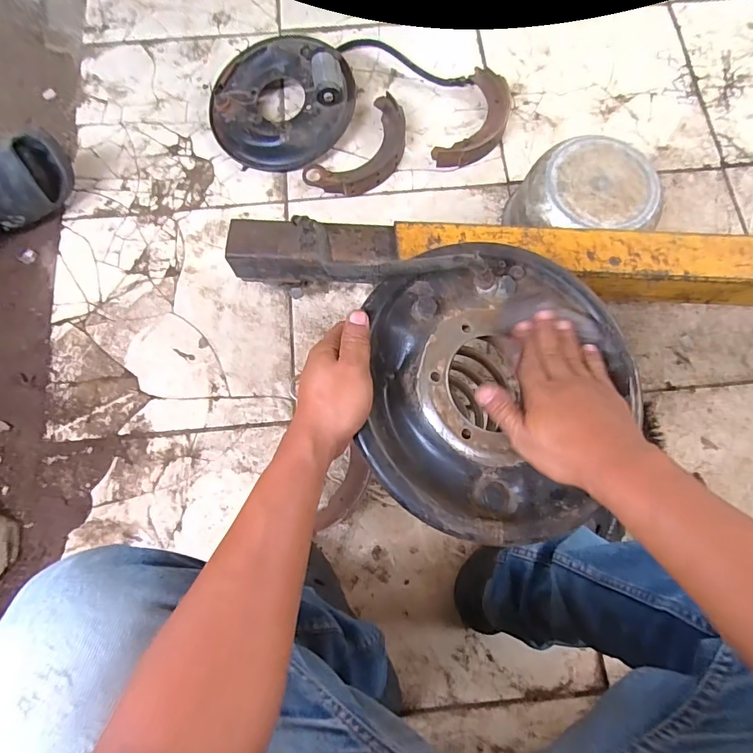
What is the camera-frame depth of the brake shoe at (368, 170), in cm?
83.6
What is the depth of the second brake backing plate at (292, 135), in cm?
83.1
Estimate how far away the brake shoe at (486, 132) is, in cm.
84.4
